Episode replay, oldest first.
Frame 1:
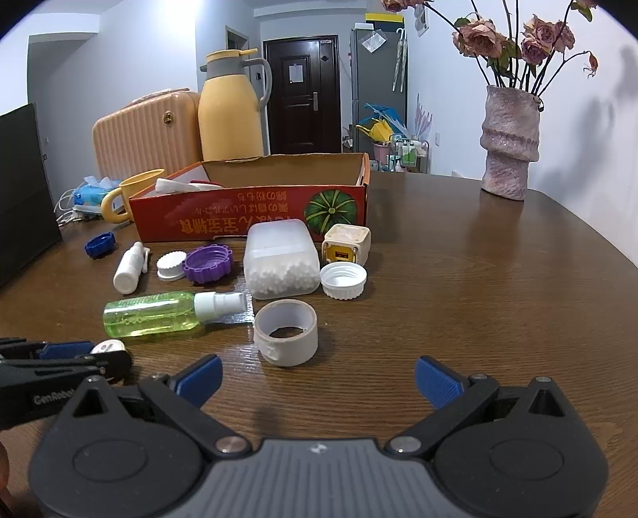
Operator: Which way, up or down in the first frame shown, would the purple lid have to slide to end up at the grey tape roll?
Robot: Down
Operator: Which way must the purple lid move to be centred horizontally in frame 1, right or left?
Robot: Right
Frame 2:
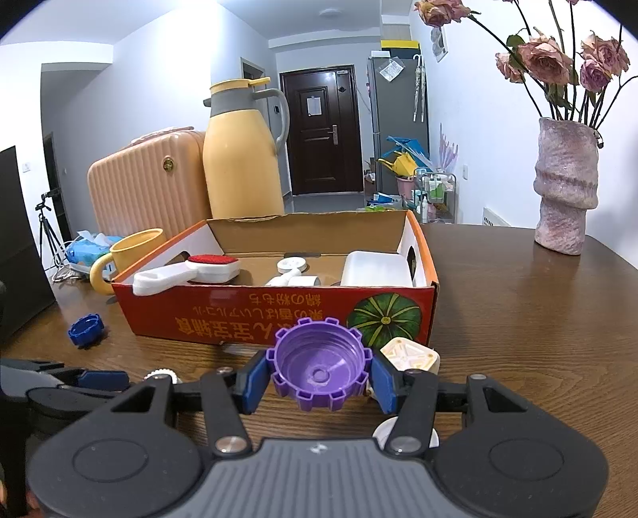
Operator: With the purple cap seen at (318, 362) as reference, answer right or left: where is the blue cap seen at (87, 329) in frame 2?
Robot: Left
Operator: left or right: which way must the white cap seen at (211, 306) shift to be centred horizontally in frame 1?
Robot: Right
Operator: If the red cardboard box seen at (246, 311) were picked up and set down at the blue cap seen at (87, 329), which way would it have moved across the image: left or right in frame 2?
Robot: Left
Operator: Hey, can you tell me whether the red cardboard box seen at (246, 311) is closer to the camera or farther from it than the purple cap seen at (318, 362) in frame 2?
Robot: Farther
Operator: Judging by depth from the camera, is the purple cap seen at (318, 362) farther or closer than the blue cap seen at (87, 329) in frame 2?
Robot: Closer
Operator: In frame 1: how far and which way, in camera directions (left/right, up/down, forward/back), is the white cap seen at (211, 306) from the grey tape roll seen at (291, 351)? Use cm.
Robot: Left 6.6 cm, up 2.7 cm, forward 3.1 cm
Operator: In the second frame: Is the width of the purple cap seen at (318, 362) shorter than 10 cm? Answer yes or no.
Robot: Yes
